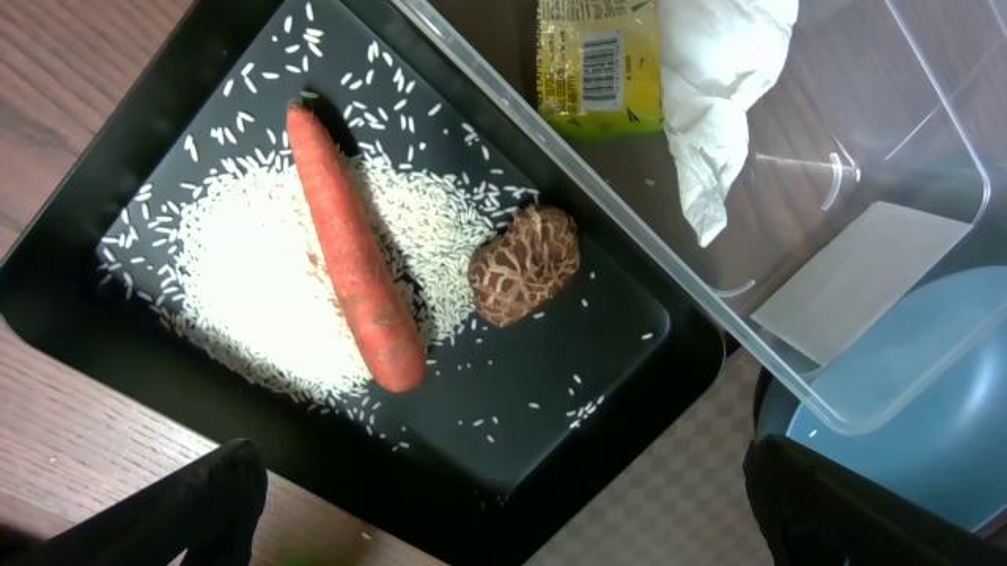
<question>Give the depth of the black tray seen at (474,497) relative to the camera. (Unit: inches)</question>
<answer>About 12.1in</answer>
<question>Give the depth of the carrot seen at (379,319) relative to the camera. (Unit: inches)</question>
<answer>About 9.0in</answer>
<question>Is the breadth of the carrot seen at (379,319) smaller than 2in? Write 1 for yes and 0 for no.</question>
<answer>1</answer>
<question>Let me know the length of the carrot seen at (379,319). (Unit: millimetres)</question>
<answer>About 132mm</answer>
